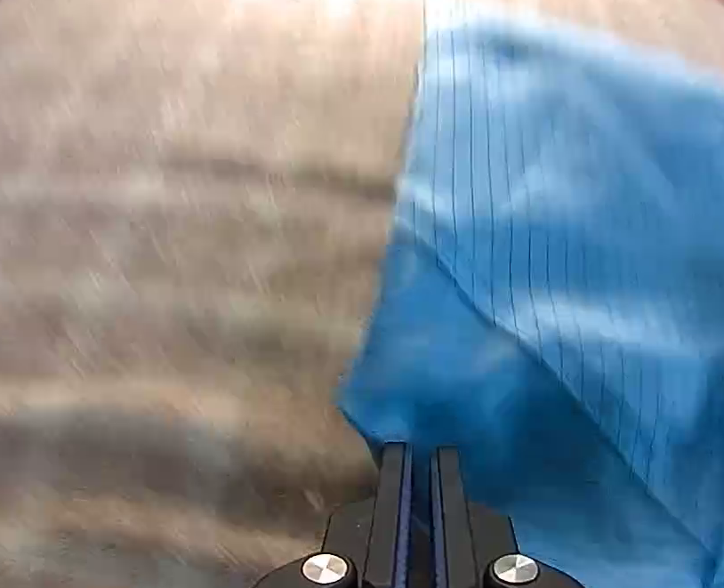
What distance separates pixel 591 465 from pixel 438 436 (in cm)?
4.3

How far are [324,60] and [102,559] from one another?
0.208m

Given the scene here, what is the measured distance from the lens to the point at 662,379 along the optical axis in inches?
5.42

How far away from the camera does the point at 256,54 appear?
0.225 meters

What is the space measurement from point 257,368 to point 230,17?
18.1 cm

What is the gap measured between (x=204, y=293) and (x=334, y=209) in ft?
0.171

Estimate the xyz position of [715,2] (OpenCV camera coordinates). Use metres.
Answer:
(0.318, -0.281, 0.379)

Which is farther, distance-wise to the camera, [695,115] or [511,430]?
[695,115]

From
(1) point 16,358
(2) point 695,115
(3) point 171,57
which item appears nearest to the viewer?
(1) point 16,358

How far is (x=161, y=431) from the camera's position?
0.147 metres

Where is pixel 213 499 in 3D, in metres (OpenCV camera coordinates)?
(-0.042, 0.056, 0.140)

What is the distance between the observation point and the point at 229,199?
18.3cm

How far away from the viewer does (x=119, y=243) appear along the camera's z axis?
0.173m

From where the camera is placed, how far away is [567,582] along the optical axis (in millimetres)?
69

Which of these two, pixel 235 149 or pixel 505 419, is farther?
pixel 235 149

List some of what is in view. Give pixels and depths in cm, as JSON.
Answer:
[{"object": "checked table cover", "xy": [76, 258], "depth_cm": 16.9}, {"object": "large blue pinstriped garment", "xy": [664, 313], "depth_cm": 15.0}]

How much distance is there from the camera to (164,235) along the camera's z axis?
0.575ft

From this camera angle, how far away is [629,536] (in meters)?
0.121
